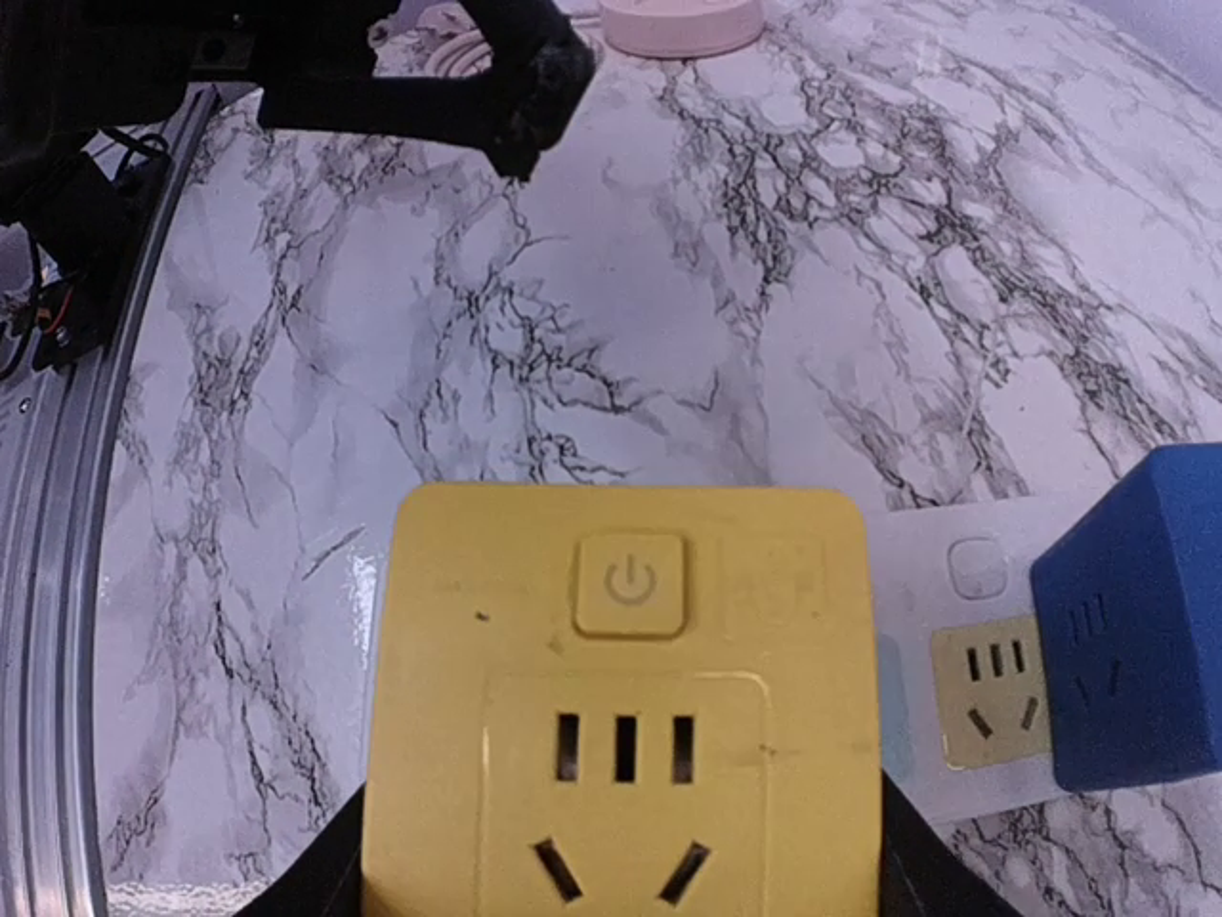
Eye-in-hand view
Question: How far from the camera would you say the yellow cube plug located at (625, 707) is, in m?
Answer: 0.068 meters

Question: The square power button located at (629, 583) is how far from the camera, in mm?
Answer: 73 millimeters

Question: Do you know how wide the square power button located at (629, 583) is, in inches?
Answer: 0.5 inches

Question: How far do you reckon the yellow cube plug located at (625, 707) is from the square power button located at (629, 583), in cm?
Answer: 1.4 centimeters

